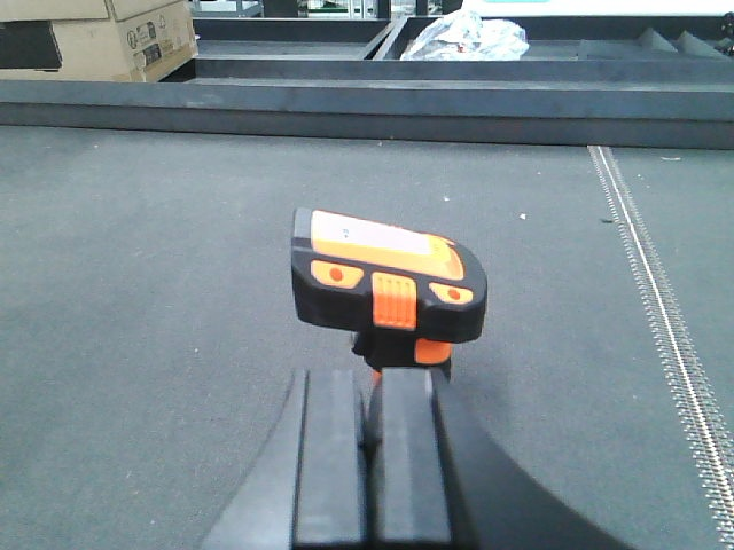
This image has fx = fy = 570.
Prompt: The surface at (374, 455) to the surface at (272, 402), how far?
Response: 355 mm

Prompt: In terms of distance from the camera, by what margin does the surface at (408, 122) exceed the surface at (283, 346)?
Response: 352 mm

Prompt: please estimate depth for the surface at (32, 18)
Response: 883 mm

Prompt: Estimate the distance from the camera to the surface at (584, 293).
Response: 524 mm

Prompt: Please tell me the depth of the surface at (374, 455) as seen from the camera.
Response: 89 mm

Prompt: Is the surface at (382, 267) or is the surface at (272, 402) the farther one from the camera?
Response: The surface at (272, 402)

